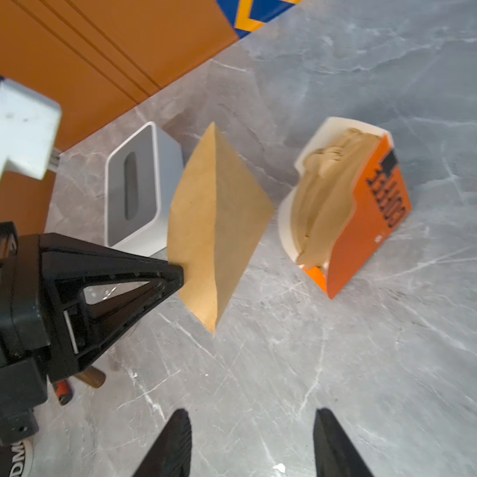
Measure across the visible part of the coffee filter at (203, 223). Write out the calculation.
Real span ≈ 6.2 cm
Endpoints: (171, 207), (255, 249)
Apparent span = √((255 − 171)² + (249 − 207)²) = 94 px
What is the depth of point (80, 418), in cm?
48.0
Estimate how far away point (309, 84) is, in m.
0.399
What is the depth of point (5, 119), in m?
0.112
